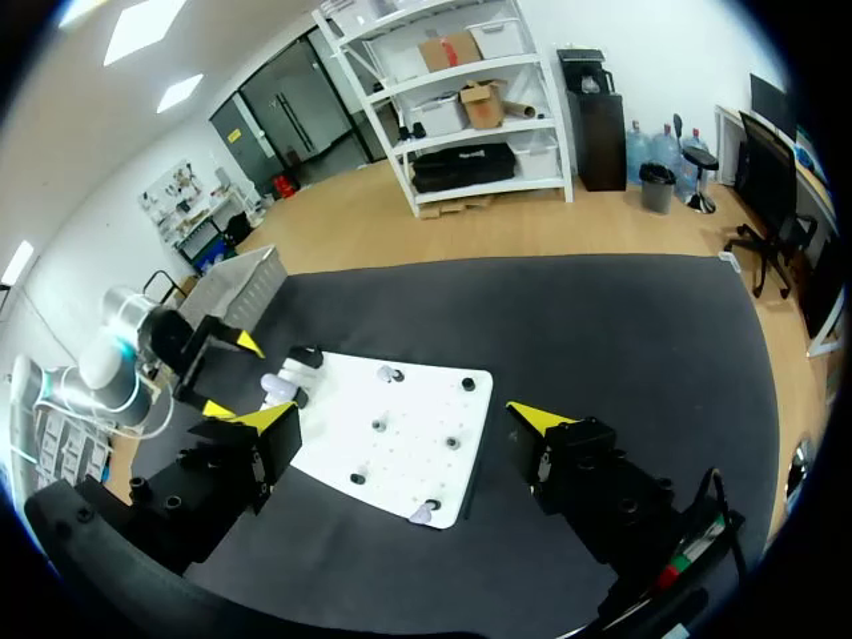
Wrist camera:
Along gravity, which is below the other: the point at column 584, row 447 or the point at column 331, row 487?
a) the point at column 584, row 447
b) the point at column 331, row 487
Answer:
b)
